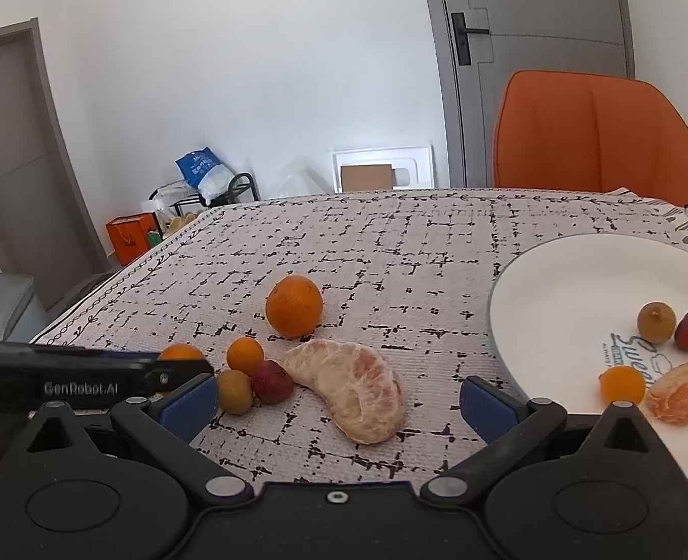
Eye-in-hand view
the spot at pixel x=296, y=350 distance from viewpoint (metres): 0.23
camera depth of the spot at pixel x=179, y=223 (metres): 1.97
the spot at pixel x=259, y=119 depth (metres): 1.75
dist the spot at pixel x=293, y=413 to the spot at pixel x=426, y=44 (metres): 1.61
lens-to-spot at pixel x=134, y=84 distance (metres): 1.80
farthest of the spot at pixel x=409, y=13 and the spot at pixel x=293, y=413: spot at pixel x=409, y=13
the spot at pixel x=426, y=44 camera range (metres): 1.34
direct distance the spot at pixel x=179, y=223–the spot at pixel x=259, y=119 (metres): 0.73
